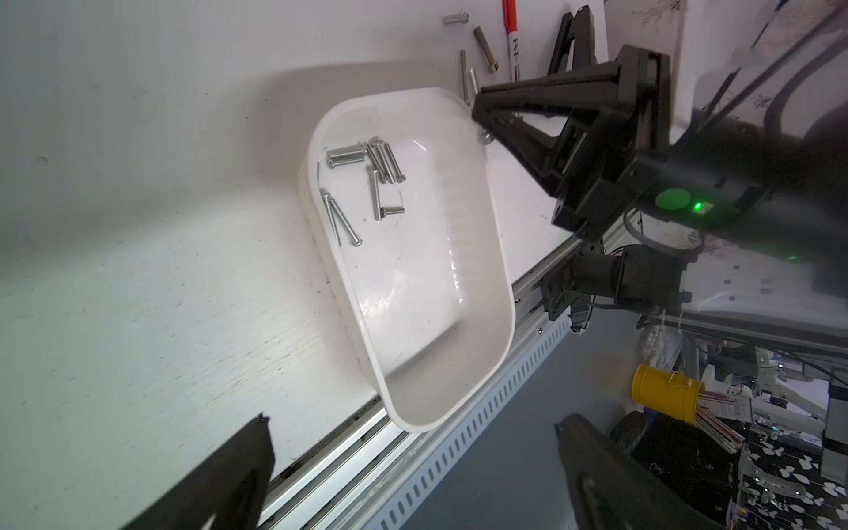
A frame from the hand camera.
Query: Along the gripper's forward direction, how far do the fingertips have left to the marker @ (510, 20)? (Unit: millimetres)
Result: 378 millimetres.
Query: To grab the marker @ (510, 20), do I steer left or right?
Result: Right.
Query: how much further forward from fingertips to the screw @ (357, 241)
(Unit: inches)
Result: 6.9 inches.
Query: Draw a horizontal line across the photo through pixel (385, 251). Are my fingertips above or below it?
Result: Below.
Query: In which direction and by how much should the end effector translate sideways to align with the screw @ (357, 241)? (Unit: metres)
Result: 0.053 metres left.
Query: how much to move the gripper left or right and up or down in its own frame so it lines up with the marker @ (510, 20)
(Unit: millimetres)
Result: 110 millimetres right; 169 millimetres up.
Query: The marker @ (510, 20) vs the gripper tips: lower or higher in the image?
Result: Higher.
